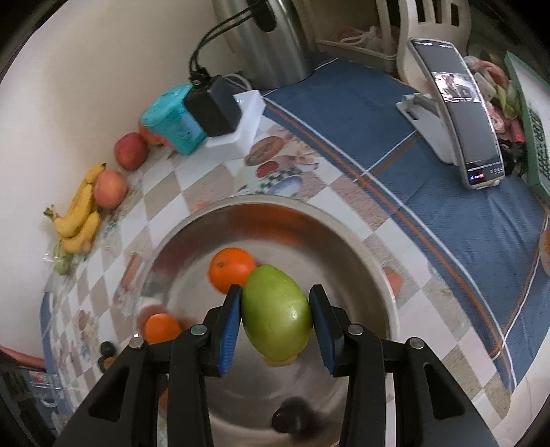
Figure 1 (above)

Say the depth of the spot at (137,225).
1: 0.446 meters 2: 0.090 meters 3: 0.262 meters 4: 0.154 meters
3
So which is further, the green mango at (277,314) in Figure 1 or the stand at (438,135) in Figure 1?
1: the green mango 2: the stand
2
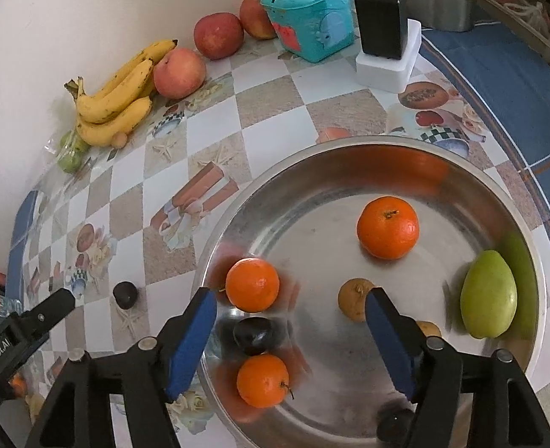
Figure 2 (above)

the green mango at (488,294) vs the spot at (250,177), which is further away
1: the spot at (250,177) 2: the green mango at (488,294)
1
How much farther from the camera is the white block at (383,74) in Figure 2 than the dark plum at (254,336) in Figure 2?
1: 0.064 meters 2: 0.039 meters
2
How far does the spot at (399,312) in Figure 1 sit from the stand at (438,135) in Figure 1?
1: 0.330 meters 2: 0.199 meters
2
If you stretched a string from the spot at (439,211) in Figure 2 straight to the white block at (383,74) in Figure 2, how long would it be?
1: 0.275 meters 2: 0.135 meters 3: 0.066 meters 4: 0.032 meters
2
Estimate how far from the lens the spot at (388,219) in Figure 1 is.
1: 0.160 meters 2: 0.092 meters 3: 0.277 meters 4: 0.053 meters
1
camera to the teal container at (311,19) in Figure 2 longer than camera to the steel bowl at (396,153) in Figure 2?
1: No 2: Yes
2
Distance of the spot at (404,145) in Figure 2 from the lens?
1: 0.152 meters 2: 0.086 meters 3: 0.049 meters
1
